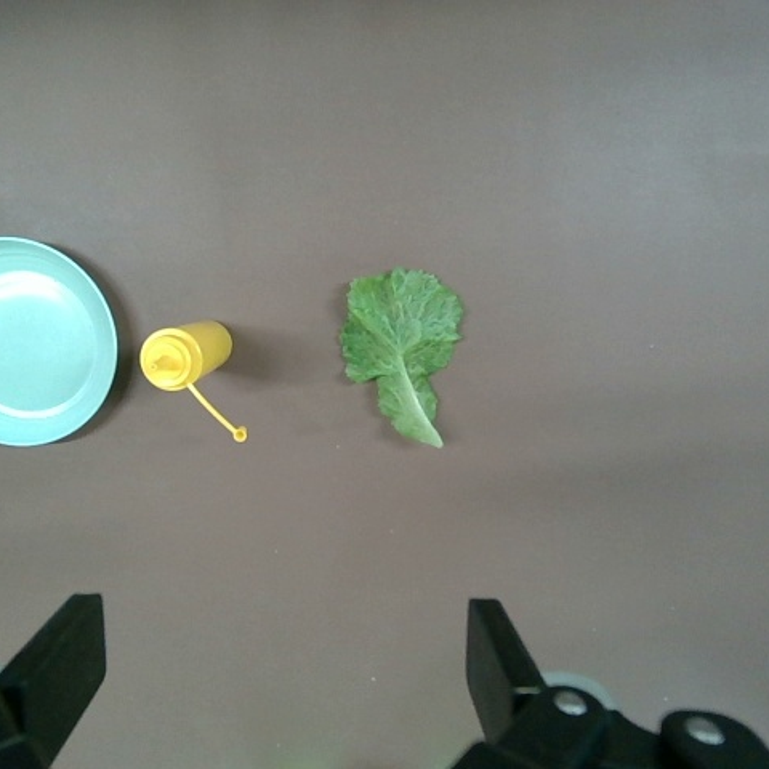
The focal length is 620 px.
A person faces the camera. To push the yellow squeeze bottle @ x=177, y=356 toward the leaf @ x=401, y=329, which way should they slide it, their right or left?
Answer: Left
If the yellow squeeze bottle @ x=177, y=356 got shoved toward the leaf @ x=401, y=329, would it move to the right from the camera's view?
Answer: Yes
